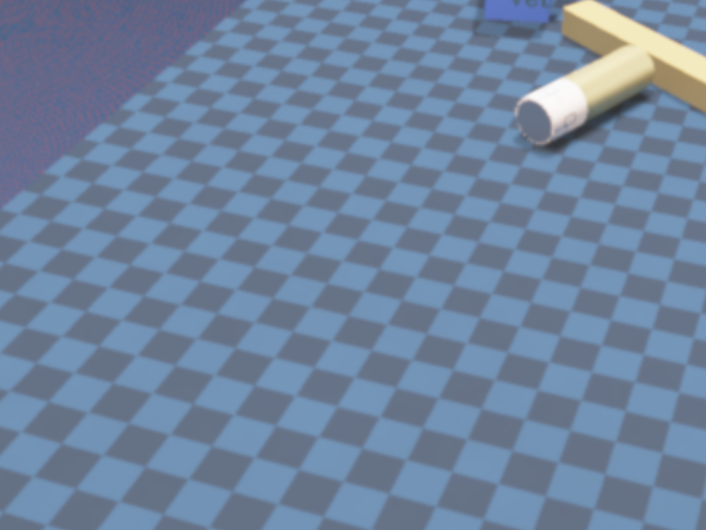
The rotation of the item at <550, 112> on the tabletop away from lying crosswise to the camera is 42°.
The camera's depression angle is 36°.
